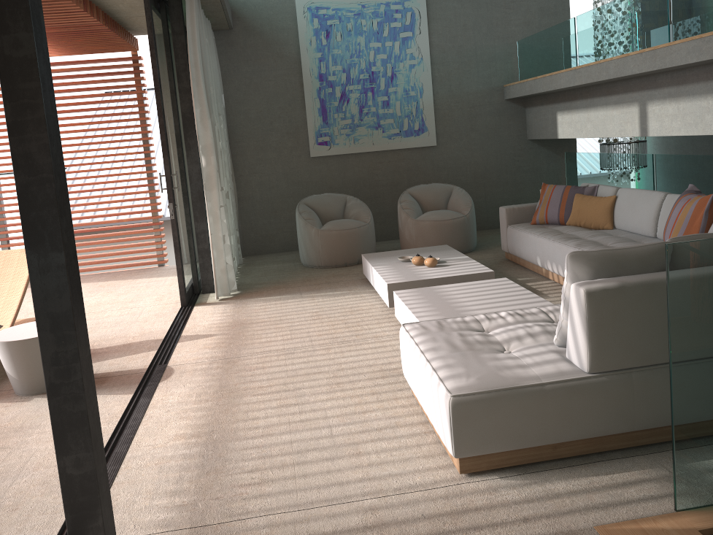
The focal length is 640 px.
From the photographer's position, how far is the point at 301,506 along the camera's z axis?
2.66m

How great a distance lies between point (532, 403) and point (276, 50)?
21.9 feet

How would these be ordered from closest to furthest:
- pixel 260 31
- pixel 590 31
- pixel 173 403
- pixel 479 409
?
pixel 479 409 → pixel 173 403 → pixel 590 31 → pixel 260 31

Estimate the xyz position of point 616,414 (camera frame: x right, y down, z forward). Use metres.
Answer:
(1.08, 0.61, 2.75)

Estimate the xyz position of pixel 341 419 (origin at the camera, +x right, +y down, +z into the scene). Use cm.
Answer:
(-8, 78, 341)

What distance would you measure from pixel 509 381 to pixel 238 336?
2.79 m

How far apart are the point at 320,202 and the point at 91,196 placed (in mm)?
3018

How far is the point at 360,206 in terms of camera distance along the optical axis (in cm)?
773

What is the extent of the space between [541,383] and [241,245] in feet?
20.9

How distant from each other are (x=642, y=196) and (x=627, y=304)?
3.23 meters

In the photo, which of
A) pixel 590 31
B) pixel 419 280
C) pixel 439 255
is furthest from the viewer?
pixel 590 31

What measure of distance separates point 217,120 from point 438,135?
323 centimetres

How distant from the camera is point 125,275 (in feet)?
26.7

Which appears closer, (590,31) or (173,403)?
(173,403)

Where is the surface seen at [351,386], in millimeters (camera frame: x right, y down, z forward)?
(-30, 689, 3834)

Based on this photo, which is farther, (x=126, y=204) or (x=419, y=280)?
(x=126, y=204)

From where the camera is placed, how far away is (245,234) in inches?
337

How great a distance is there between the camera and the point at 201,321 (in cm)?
556

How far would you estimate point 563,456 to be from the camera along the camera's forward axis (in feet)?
9.20

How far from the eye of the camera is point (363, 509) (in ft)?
8.52

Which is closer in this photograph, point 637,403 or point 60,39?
point 637,403

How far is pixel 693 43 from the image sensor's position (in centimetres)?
476

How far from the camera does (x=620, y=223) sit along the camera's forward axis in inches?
228
